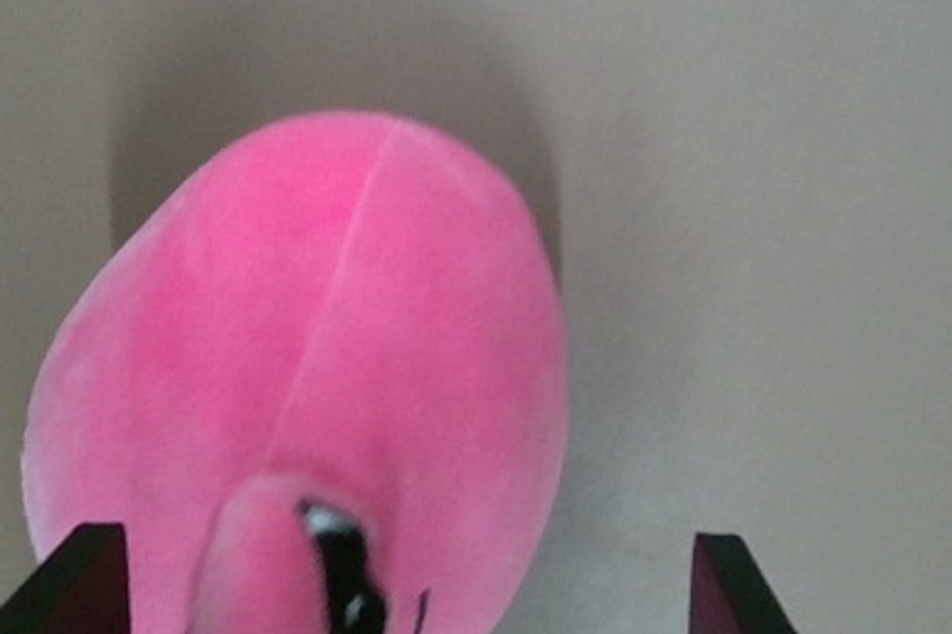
What is the up/down distance the TCP must travel in the tool frame to align with the pink toy? Use mm.
up: 28
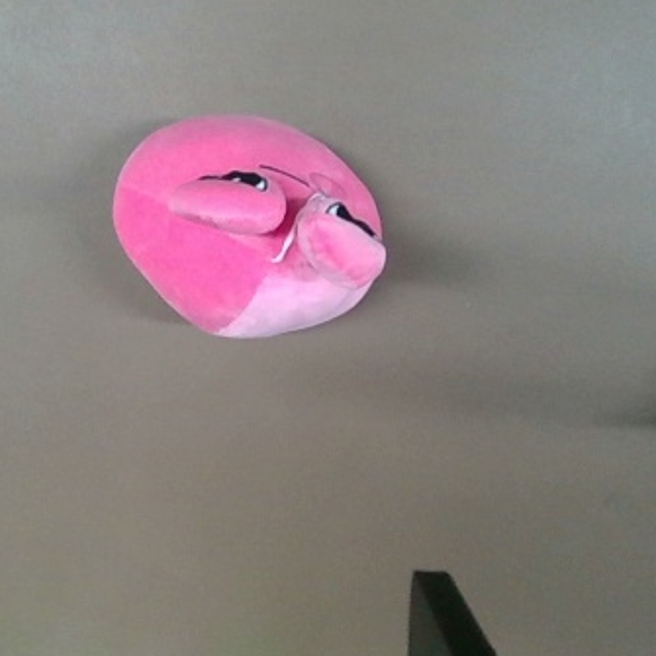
What is the up/down distance the TCP must travel in the tool frame to align with the pink toy located at (253,230)? Use mm.
up: 95
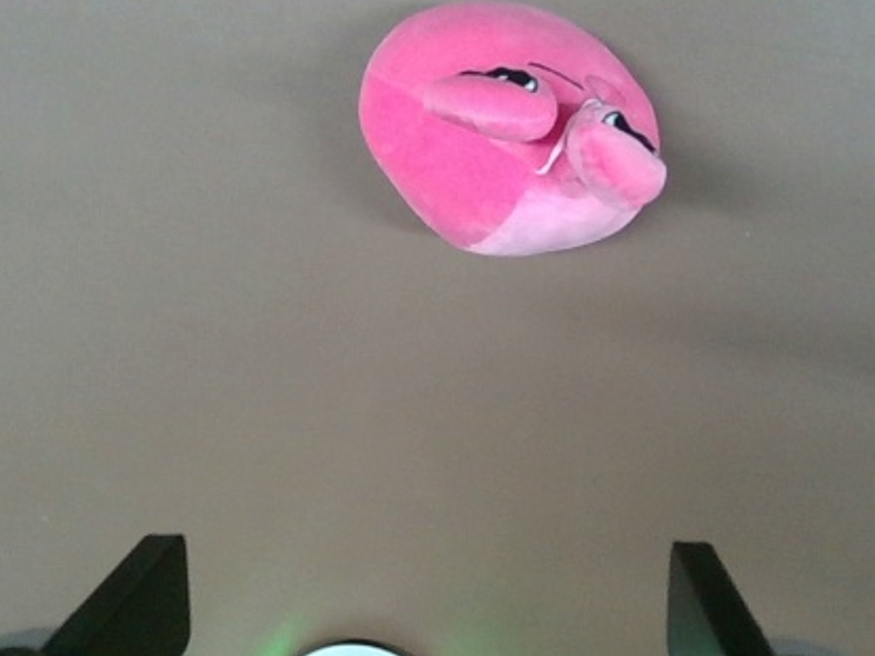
What is the up/down distance the TCP must travel in the tool frame to align with the pink toy located at (509,125)? Use mm.
up: 116
